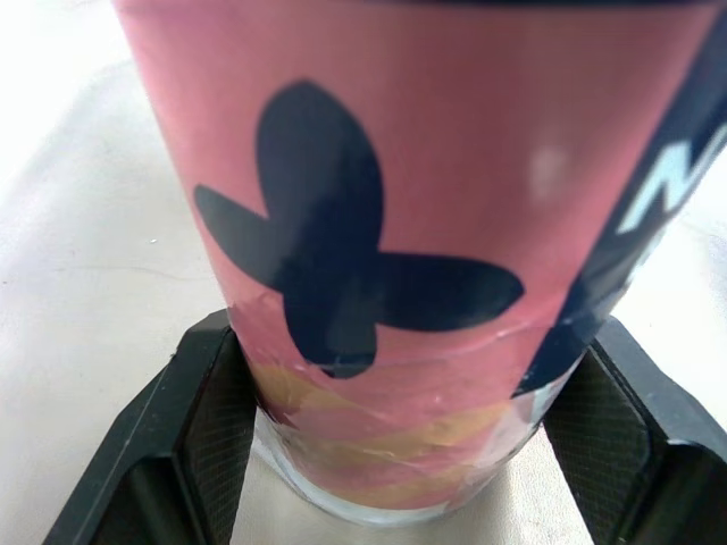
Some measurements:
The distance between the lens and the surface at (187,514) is 6.2 cm.
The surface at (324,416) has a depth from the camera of 6.3 cm.
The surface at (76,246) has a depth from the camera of 13.5 cm.
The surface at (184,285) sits 12.3 cm from the camera.
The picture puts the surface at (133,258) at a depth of 13.0 cm.
